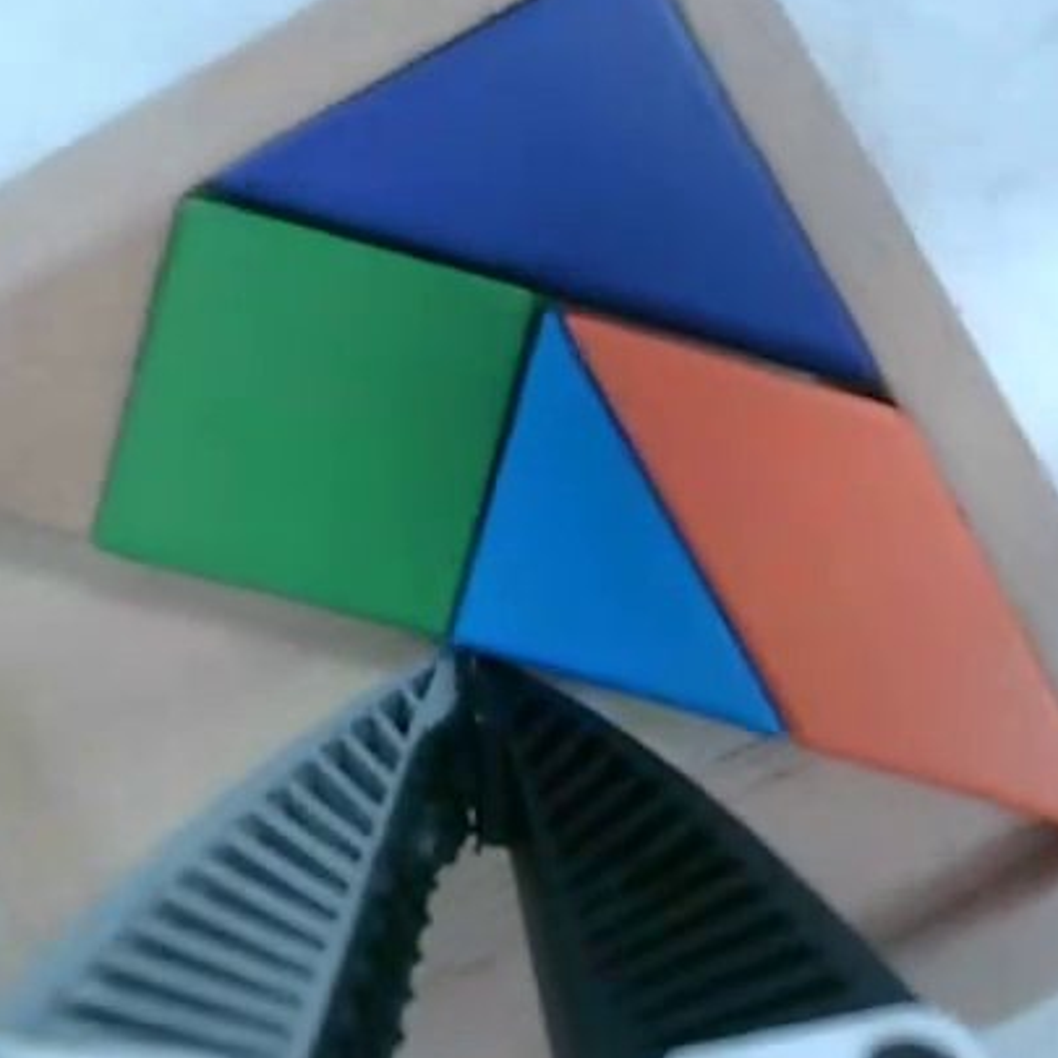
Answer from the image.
depth of the green square at (314, 414) 4.7 in
Can you tell how far the dark blue large triangle at (565, 171) is from the camera? 4.8 in
From the light blue small triangle at (581, 547), how far is the dark blue large triangle at (565, 171)? 1.5 in
Teleop here, how wide is the green square at (314, 414) so I can set the jaws? 1.5 in
Where along the depth axis is the orange parallelogram at (839, 557), counting from the camera? 4.7 in
